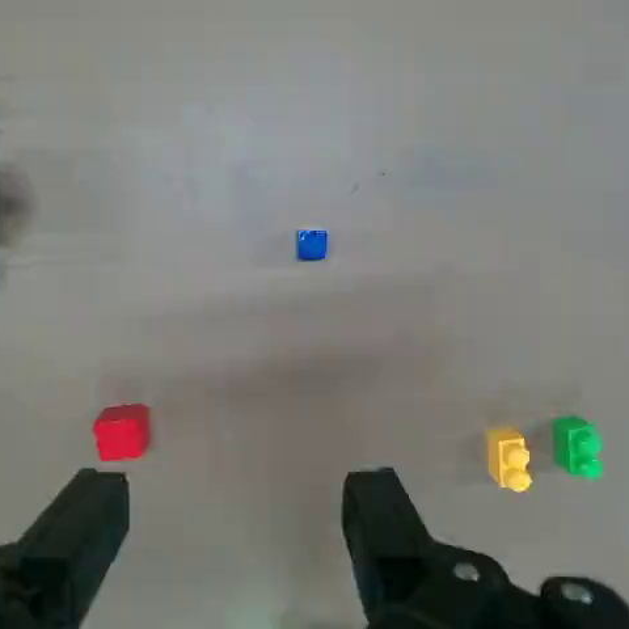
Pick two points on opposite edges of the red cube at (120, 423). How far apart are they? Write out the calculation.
Physical size ~ 6.3 cm
Endpoints: (119, 405), (124, 457)
Apparent size = sqrt((124 - 119)**2 + (457 - 405)**2) = 52 px
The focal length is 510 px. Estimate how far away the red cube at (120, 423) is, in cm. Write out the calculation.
Distance from the camera = focal length * physical size / apparent size = 510 * 6.3 / 52 = 61.8 cm
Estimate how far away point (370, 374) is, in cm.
61.5
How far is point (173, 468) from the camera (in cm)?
63.1
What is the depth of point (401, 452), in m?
0.636
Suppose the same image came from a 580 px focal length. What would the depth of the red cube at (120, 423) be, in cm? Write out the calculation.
Distance from the camera = focal length * physical size / apparent size = 580 * 6.3 / 52 = 70.3 cm
